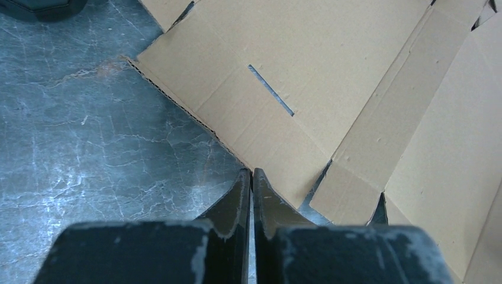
Along where the gripper points, the separation between its tips and the cardboard located at (380, 69) is 150 mm.
To be in line with the cardboard located at (380, 69), the fingertips should slide 137 mm to the right.
